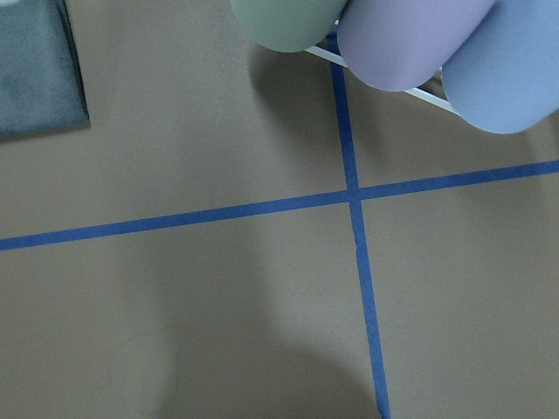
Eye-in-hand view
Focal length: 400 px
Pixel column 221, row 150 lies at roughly 34 cm from the camera.
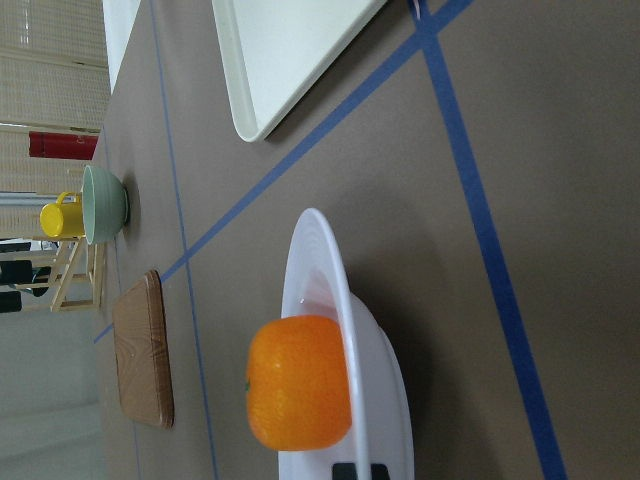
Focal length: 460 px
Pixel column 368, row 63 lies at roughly 26 cm from the camera.
